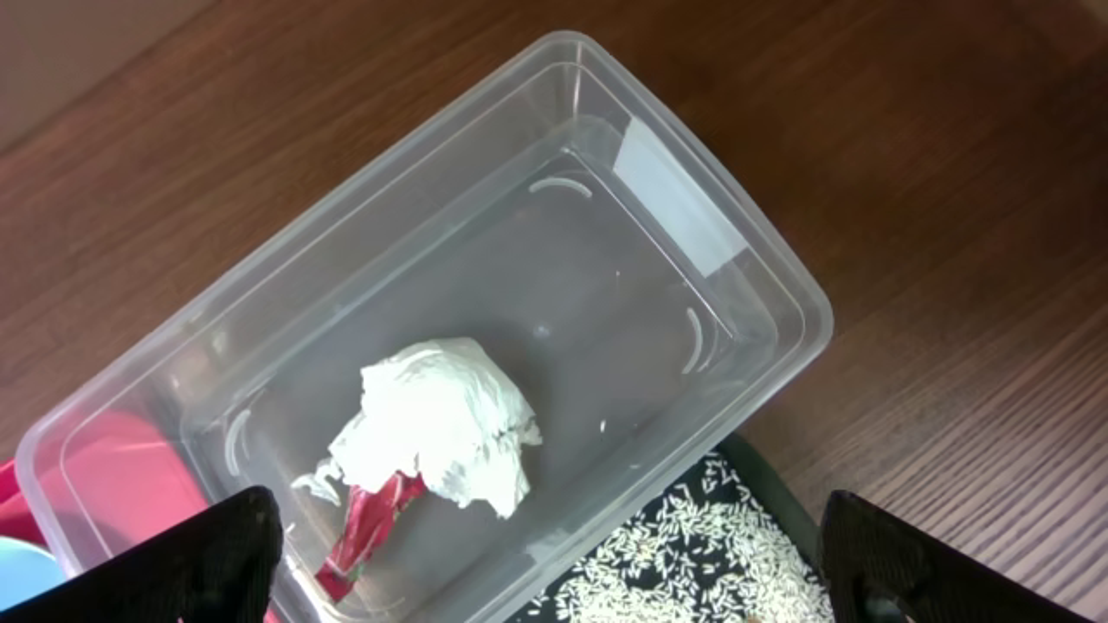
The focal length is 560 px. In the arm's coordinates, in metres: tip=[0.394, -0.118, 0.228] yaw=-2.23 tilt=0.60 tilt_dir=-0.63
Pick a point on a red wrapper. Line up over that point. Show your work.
Red wrapper: at (374, 509)
Spot straight below the gripper: (556, 439)
Error right in the image ≈ -0.097 m
Error up in the image ≈ -0.036 m
Image right, in the arm's axes = (cos(yaw), sin(yaw)) = (cos(-2.23), sin(-2.23)) = (-0.612, -0.790)
Image up, in the arm's axes = (-sin(yaw), cos(yaw)) = (0.790, -0.612)
Move = error right × image right + error up × image up = -0.097 × (-0.612, -0.790) + (-0.036) × (0.790, -0.612) = (0.031, 0.099) m
New position = tip + move = (0.394, -0.118) + (0.031, 0.099) = (0.425, -0.019) m
Distance to move = √(0.031² + 0.099²) = 0.104 m
Already lined up (within 0.02 m)? 0.104 ≥ 0.02, so no
